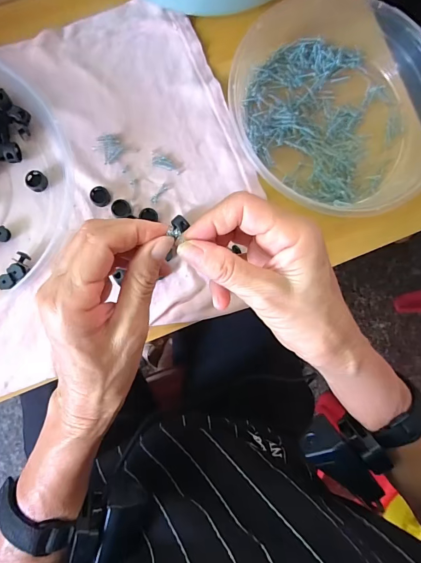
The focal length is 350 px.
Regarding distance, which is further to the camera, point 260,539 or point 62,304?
point 260,539

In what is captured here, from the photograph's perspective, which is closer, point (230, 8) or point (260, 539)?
point (260, 539)

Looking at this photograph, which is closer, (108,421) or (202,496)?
(108,421)

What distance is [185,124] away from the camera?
33.5 centimetres

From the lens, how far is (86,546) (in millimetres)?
235

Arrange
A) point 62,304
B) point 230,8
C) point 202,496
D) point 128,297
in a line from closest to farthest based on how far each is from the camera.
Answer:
point 62,304
point 128,297
point 202,496
point 230,8

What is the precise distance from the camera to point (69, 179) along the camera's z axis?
12.33 inches

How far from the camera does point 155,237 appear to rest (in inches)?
8.06

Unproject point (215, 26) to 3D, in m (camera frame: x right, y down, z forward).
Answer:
(0.004, -0.247, 0.345)

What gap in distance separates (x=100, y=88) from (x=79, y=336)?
0.255 meters

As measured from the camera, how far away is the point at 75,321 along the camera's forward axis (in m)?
0.182

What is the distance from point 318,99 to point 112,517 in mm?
401

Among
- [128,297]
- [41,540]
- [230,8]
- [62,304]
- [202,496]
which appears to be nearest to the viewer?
[62,304]

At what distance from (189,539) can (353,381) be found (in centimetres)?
15.4

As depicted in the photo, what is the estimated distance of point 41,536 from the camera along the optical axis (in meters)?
0.226

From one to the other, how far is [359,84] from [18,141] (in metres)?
0.334

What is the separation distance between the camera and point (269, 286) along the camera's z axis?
0.679ft

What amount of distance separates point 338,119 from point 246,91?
0.310 feet

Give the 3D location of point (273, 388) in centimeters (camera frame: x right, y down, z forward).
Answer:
(7.3, 12.6, 41.7)

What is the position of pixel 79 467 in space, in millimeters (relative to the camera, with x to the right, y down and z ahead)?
(-87, 122, 224)

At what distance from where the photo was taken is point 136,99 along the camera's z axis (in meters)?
0.329

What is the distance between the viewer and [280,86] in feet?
1.141
